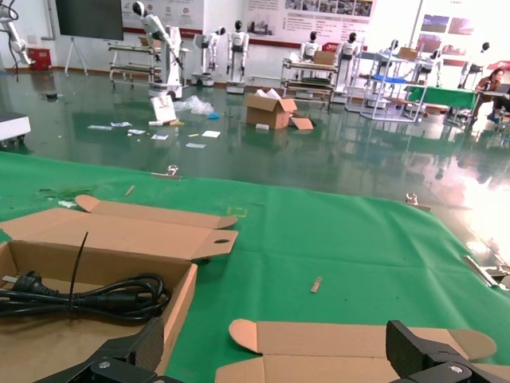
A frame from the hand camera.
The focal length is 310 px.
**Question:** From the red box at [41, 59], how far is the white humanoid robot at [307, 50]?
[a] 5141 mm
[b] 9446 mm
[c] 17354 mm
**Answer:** a

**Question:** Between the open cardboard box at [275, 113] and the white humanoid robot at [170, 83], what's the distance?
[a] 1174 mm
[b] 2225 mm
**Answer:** b

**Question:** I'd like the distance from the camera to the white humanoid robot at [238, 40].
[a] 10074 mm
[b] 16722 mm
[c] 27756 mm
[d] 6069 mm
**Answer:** d

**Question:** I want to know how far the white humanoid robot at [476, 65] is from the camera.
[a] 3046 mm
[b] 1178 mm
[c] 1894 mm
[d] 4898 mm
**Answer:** d

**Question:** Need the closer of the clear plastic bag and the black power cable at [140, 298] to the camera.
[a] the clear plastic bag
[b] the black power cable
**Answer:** b

